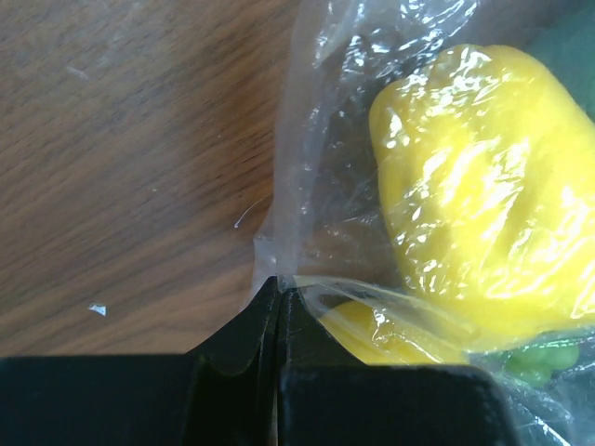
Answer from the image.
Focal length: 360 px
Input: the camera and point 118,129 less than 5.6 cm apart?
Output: No.
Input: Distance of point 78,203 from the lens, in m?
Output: 0.140 m.
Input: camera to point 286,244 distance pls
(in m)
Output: 0.155 m.
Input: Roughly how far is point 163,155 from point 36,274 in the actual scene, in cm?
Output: 8.3 cm.
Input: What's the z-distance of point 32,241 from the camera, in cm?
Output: 14.7 cm.
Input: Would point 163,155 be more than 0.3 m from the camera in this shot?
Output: No.
